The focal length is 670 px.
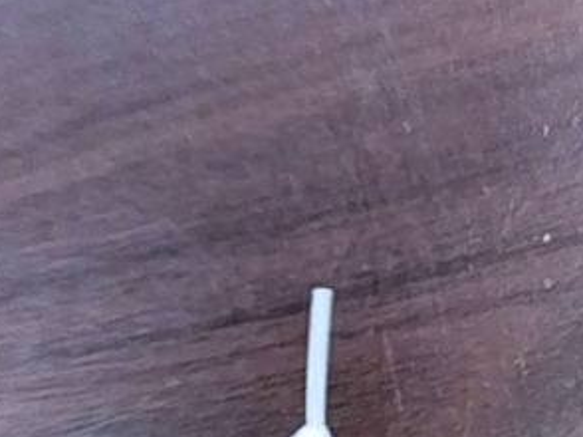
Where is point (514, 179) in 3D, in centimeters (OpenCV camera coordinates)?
(3.4, -0.6, 10.0)

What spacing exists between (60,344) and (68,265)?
0.043ft

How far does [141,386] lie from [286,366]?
23 mm

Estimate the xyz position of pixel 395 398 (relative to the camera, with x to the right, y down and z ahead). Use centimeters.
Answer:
(1.6, 2.7, 9.9)

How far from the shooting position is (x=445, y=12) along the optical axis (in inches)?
4.06

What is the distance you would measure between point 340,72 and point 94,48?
4.1 centimetres

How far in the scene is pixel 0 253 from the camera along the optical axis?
10.5 centimetres

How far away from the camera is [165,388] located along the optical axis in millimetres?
101

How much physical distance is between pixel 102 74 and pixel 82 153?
1.4 cm

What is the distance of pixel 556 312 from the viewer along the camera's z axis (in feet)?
0.321

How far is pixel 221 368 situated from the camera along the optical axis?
0.101m

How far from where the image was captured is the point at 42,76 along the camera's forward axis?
10.7 centimetres

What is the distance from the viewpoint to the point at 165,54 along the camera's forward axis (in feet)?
0.347

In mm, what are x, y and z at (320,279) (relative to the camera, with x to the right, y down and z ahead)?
(4, 9, 101)

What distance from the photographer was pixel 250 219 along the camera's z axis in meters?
0.102

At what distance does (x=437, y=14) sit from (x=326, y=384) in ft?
0.198

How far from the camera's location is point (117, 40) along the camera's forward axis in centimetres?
10.6

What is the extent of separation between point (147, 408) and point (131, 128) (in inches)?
1.75
